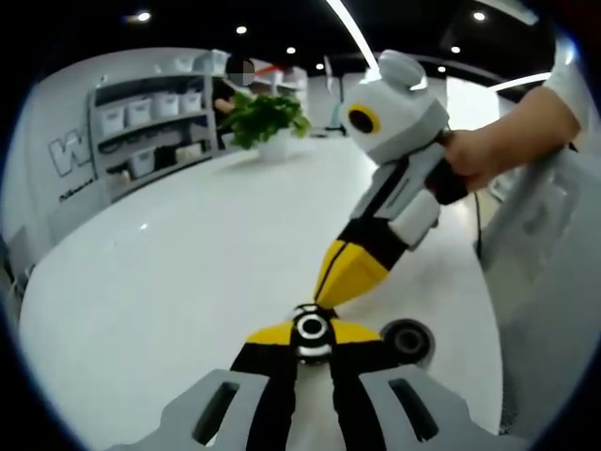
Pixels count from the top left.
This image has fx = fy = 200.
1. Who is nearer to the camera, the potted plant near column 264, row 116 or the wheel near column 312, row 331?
wheel
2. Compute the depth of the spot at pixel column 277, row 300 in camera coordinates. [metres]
0.169
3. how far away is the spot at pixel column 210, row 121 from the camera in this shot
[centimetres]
193.0
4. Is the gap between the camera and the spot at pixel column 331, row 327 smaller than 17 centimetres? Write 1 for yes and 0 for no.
1
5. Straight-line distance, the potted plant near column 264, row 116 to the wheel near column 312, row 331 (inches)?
27.9
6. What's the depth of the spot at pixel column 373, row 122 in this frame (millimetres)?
122
